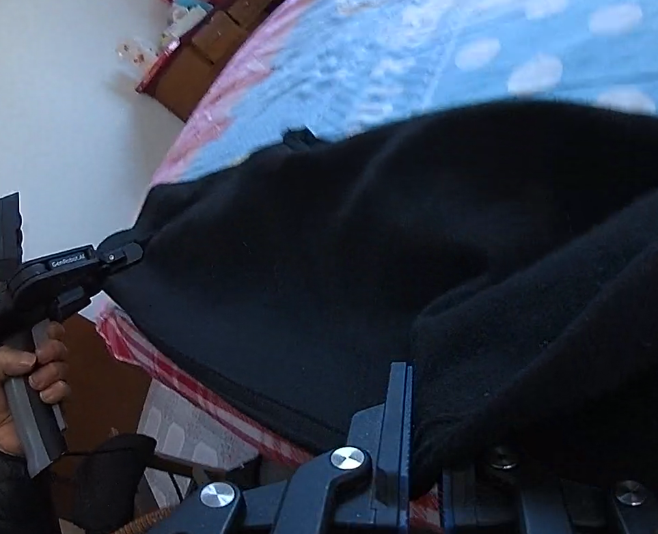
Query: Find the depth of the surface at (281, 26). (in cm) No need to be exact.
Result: 67 centimeters
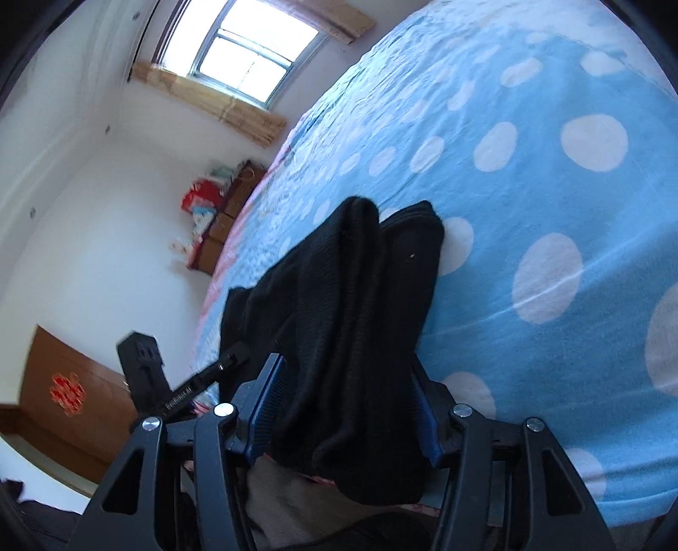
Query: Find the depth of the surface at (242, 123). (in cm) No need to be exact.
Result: 200 centimeters
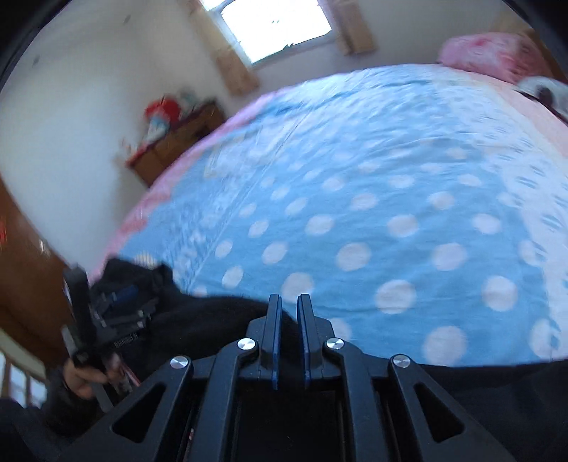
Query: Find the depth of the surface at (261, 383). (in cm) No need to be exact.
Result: 7 centimeters
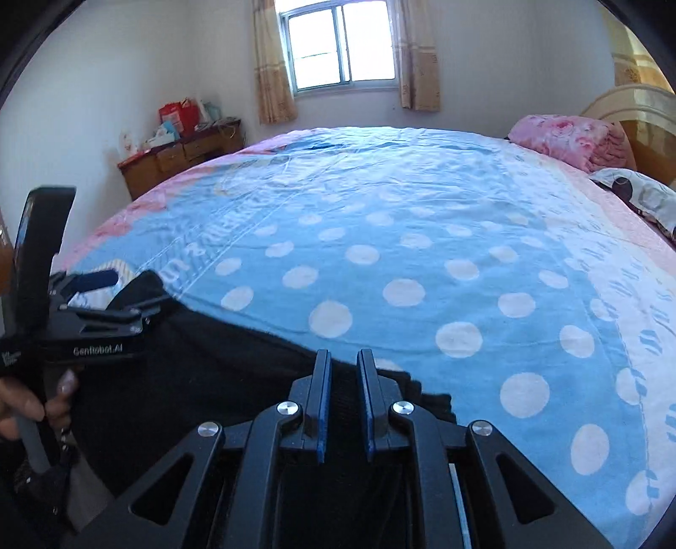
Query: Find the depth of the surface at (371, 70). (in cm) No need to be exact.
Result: 165 centimeters
